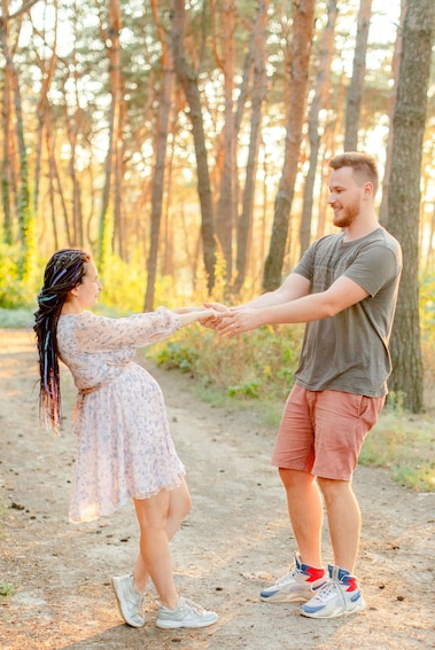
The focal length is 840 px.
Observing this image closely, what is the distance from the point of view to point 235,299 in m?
11.2

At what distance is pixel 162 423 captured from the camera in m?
3.64

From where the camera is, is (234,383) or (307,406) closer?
(307,406)

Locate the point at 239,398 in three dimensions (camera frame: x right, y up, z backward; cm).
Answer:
(25, -84, -965)

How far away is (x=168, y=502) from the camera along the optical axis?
12.1 ft

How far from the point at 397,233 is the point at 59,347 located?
5.76 meters

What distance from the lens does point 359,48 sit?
13431 mm

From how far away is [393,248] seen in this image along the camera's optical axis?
12.7 ft

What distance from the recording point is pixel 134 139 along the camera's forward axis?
31.1m

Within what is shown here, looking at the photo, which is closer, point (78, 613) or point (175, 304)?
point (78, 613)

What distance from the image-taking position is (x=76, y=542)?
16.4 feet

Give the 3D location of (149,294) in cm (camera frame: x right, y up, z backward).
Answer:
(-137, 63, -1695)

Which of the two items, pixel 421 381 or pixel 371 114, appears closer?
pixel 421 381

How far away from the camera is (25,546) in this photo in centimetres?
485

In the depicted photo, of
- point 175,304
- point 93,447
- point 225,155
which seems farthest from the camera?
point 225,155

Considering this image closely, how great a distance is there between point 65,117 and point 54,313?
28.3 metres

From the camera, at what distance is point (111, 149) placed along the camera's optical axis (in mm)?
21795

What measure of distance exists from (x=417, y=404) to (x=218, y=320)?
17.1 feet

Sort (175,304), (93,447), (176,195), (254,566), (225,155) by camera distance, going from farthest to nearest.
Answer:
(176,195) → (225,155) → (175,304) → (254,566) → (93,447)

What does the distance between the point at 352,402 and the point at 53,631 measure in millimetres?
1687

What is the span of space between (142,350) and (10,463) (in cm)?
674

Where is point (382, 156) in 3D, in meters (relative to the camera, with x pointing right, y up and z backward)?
(6.27, 6.40, -31.77)

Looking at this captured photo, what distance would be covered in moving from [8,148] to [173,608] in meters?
24.2
